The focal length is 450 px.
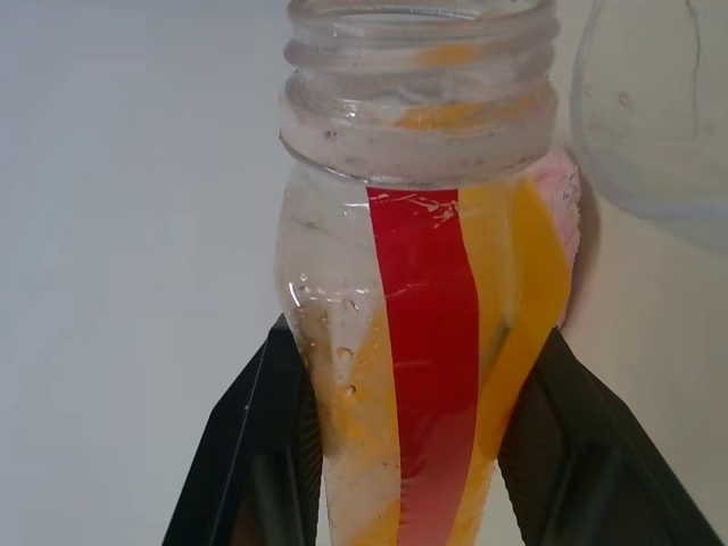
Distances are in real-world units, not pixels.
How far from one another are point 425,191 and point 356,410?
0.113ft

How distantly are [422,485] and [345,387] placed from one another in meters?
0.02

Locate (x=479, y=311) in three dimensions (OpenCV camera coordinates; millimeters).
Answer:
(15, 5, 62)

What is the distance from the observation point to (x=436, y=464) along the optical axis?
0.07 meters

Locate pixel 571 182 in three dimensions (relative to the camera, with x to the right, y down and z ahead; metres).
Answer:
(0.147, -0.065, 0.325)

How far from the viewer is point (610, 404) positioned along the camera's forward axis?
63 mm

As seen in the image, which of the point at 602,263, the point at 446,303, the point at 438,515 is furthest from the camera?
the point at 602,263

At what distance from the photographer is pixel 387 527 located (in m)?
0.09

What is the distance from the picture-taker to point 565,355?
6.9cm

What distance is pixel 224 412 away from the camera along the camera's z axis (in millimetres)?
64

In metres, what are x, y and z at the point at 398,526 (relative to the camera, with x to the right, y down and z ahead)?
(0.006, 0.048, 0.085)

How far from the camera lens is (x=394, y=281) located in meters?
0.06

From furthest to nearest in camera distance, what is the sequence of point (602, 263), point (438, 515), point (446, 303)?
1. point (602, 263)
2. point (438, 515)
3. point (446, 303)

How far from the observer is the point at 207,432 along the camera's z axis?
62mm

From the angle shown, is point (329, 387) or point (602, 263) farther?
point (602, 263)

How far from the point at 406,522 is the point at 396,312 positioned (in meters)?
0.05

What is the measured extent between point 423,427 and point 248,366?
0.03 m

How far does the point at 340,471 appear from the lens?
7.7cm

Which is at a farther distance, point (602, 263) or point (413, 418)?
point (602, 263)

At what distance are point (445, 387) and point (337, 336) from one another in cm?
1.7

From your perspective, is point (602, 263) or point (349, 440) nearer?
point (349, 440)

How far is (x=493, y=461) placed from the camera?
0.252ft
